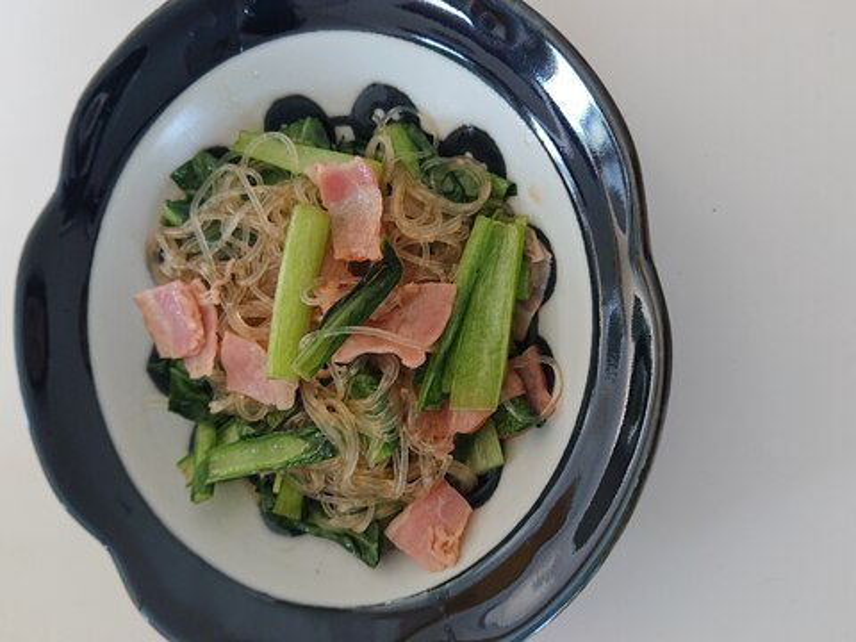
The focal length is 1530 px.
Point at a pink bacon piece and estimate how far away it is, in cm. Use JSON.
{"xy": [405, 323], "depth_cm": 43.4}
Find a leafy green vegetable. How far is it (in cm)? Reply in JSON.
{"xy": [293, 154], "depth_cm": 45.1}
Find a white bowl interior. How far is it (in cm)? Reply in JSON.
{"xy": [127, 337], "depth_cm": 44.9}
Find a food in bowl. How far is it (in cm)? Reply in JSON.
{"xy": [350, 327], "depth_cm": 42.8}
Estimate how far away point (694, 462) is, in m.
0.467
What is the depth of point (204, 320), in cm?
45.1
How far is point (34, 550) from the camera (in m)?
0.478
